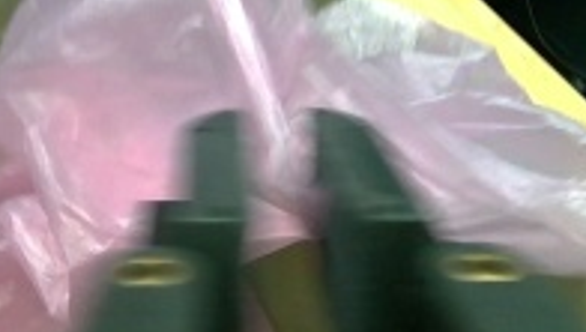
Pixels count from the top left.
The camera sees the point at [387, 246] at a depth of 8.1 centimeters.
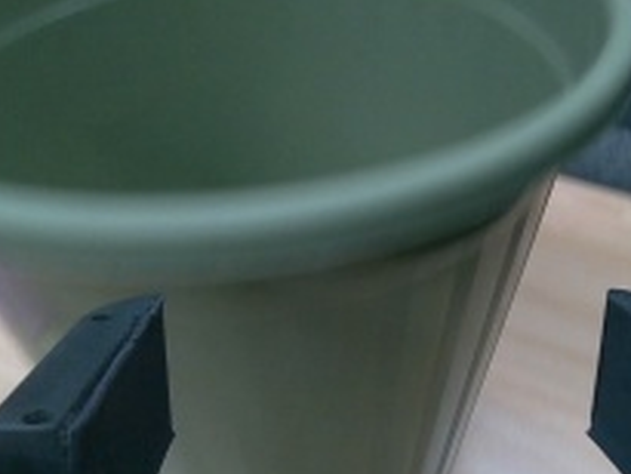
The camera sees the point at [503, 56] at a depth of 24.9 centimeters.
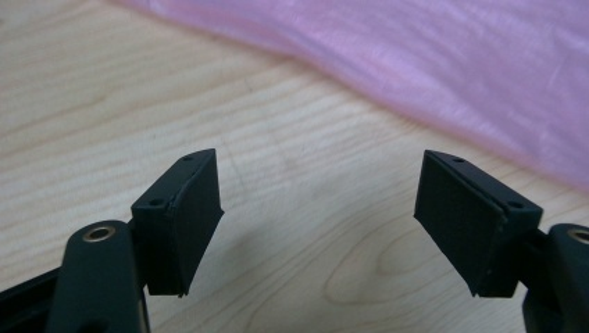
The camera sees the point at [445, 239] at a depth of 8.8 centimeters.
